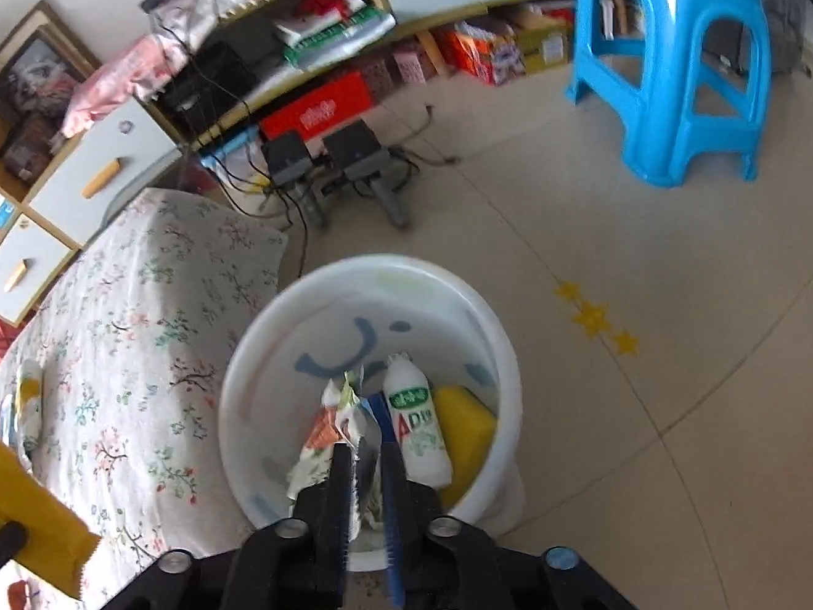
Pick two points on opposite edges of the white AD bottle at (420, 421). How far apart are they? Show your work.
True span ≈ 3.4 cm
Opposite edges: (394, 429), (436, 417)
Span in pixels = sqrt((436 - 394)^2 + (429 - 417)^2) = 44 px
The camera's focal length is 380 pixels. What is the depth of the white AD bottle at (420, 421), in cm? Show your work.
Distance from the camera = focal length * true span / span in pixels = 380 * 3.4 / 44 = 29.4 cm
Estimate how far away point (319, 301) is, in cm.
26.3
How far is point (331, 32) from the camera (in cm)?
57.7
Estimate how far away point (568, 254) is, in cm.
51.3
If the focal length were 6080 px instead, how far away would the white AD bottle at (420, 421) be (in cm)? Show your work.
Distance from the camera = focal length * true span / span in pixels = 6080 * 3.4 / 44 = 469.8 cm
